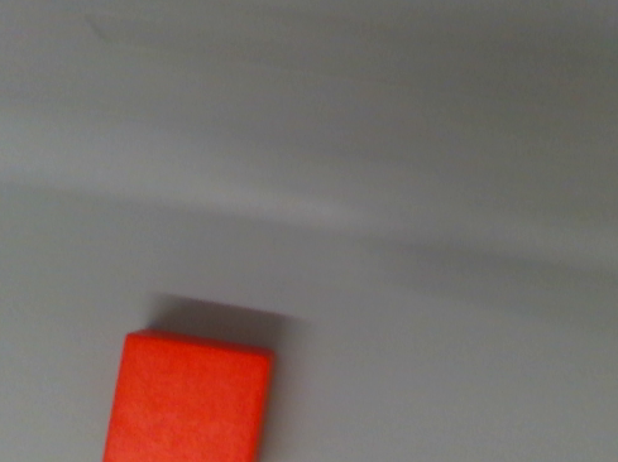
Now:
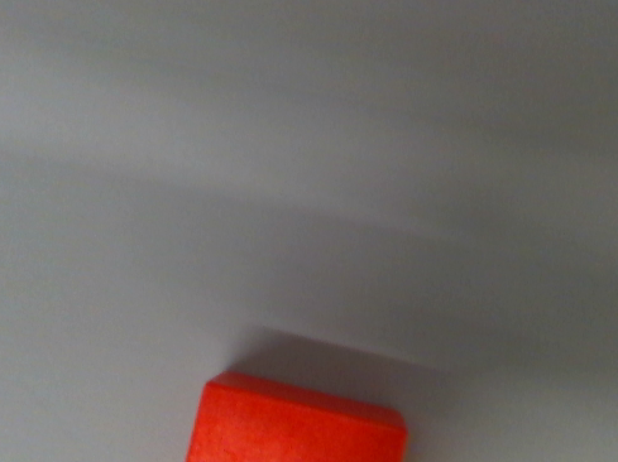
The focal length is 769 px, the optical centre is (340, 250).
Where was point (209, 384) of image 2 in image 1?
[129, 335]
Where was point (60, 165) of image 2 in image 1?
[13, 186]
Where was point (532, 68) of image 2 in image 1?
[354, 99]
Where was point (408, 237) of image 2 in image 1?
[272, 224]
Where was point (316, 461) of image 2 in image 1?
[207, 383]
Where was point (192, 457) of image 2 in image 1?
[120, 386]
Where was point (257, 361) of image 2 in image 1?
[167, 320]
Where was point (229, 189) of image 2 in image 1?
[139, 197]
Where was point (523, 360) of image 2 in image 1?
[358, 307]
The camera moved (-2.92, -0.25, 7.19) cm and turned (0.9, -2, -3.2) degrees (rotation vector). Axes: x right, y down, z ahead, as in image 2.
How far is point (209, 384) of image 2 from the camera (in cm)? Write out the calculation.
In image 1: (129, 335)
Lens distortion: small
Corrected for the turn = (129, 335) rotated by (-0.9, 2, 3.2) degrees = (153, 335)
Parallax in x = 153 − 209 = -56 px
Pixels from centre = 153 − 340 = -187 px
Depth = (focal length × move right − pixels from centre × move ahead) / parallax = (769 × (-2.92) − (-187) × 7.19) / (-56) = (-2245.48 − (-1344.53)) / (-56) = -900.95 / (-56) = 16.1 cm
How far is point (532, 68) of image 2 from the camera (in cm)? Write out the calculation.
In image 1: (354, 99)
Lens distortion: small
Corrected for the turn = (354, 99) rotated by (-0.9, 2, 3.2) degrees = (389, 113)
Parallax in x = 389 − 532 = -143 px
Pixels from centre = 389 − 340 = 49 px
Depth = (focal length × move right − pixels from centre × move ahead) / parallax = (769 × (-2.92) − 49 × 7.19) / (-143) = (-2245.48 − 352.31) / (-143) = -2597.79 / (-143) = 18.2 cm
